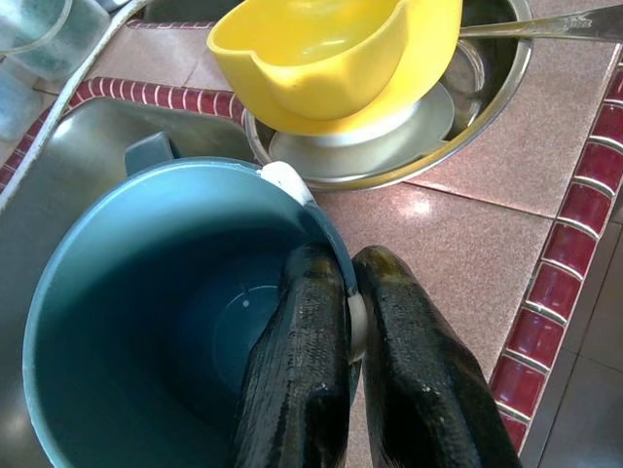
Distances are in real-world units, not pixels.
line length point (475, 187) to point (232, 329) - 0.12 meters.
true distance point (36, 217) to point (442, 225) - 0.42 meters.
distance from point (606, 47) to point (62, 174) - 0.47 meters.
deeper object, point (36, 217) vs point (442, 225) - Point (36, 217).
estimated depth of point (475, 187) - 0.17 meters.
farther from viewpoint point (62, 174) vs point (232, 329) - Point (62, 174).
